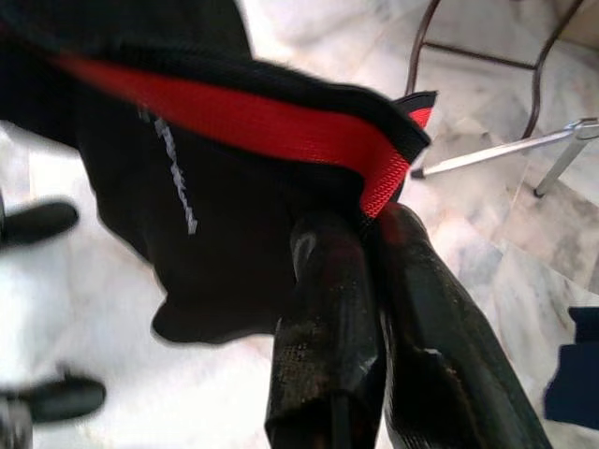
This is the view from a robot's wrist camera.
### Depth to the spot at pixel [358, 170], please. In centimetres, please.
7.9

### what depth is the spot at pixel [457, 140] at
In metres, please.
1.029

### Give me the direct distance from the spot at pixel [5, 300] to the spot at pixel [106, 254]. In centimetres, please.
16.8

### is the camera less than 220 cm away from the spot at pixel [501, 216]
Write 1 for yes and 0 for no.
1

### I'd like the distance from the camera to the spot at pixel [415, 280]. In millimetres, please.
63

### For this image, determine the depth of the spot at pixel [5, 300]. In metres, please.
0.628

